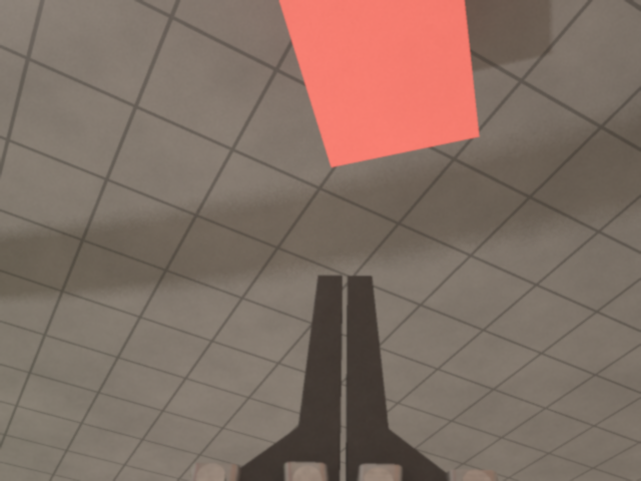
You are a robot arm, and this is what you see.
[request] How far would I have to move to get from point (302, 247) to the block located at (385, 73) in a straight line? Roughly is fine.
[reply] From point (302, 247) to the block located at (385, 73) it is 16 centimeters.
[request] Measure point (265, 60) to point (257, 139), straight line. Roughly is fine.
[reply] The distance from point (265, 60) to point (257, 139) is 4 centimeters.
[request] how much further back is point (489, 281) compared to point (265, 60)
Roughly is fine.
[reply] The range offset of point (489, 281) beyond point (265, 60) is 10 centimeters.
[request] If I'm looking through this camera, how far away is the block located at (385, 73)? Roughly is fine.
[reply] The depth of the block located at (385, 73) is 21 centimeters.
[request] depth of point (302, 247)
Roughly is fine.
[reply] The depth at point (302, 247) is 36 centimeters.
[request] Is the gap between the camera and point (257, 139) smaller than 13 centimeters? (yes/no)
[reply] No.
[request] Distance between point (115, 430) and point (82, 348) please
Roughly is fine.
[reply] A straight line from point (115, 430) to point (82, 348) would be 11 centimeters long.
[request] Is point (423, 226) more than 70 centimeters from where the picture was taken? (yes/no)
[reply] No.
